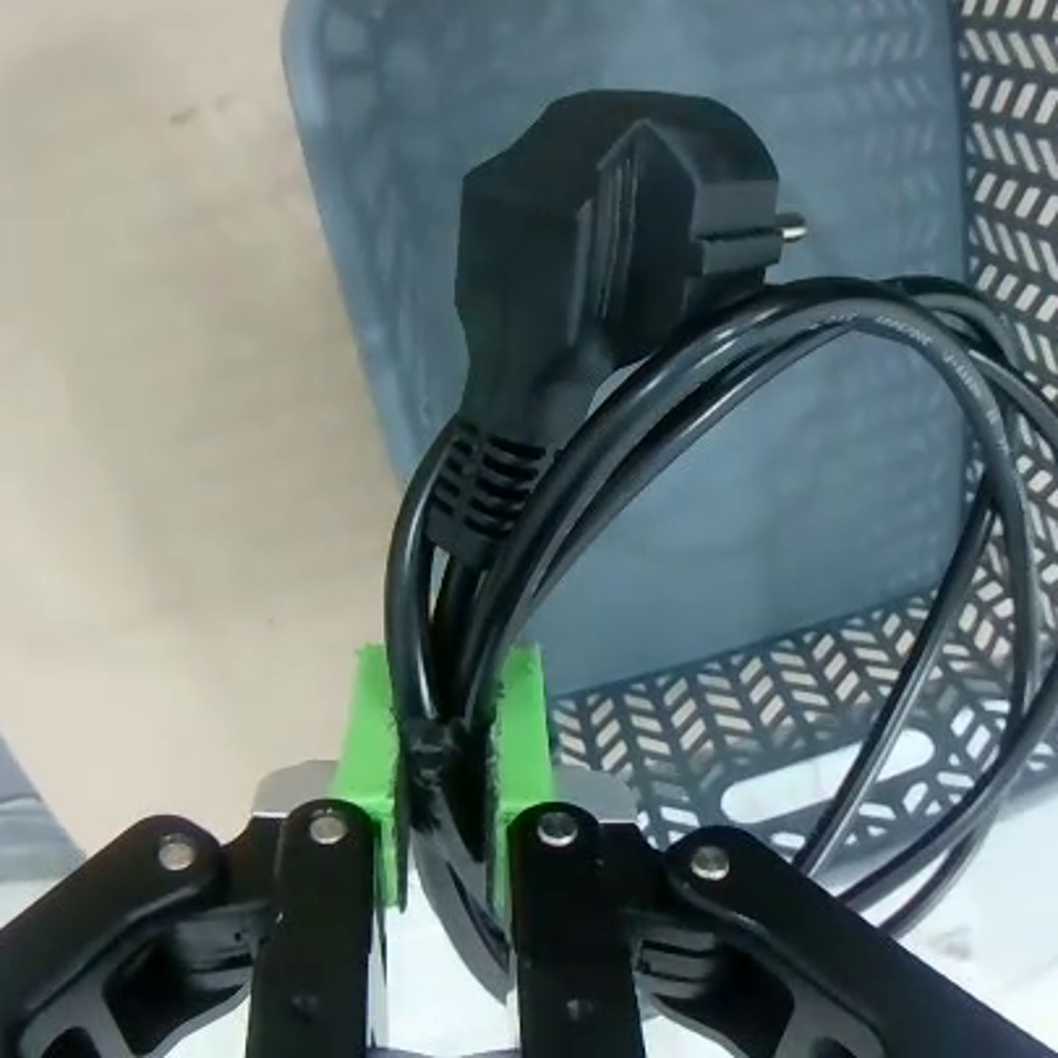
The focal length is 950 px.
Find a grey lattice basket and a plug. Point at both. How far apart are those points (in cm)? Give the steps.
Grey lattice basket: pixel (965, 45), depth ≈ 29.7 cm
Plug: pixel (623, 220), depth ≈ 11.0 cm
Gap in the image plane ≈ 17.0 cm
Depth gap = 29.7 - 11.0 = 18.7 cm
Distance = √(gap in the image plane² + depth gap²) = √(17.0² + 18.7²) = 25.3 cm
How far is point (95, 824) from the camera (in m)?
0.372
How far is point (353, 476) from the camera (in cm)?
33.1
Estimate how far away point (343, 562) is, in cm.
34.5
